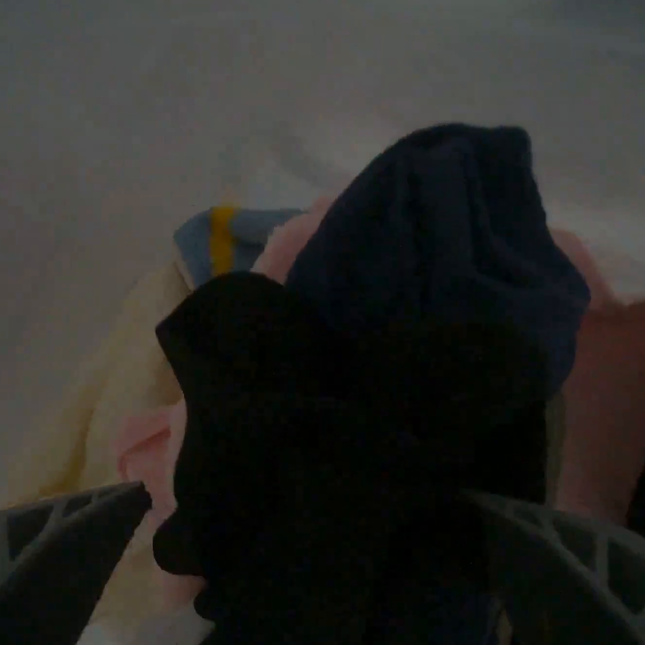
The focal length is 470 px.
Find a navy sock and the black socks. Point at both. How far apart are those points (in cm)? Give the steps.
Navy sock: at (454, 228), depth ≈ 12.0 cm
Black socks: at (319, 453), depth ≈ 10.2 cm
Difference in the image plane ≈ 6.5 cm
Depth difference = 12.0 - 10.2 = 1.8 cm
Straight-line distance = sqrt(difference in the image plane^2 + depth difference^2) = sqrt(6.5^2 + 1.8^2) = 6.7 cm
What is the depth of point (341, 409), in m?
0.100
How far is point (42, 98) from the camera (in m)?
0.368
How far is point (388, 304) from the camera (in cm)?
12.9
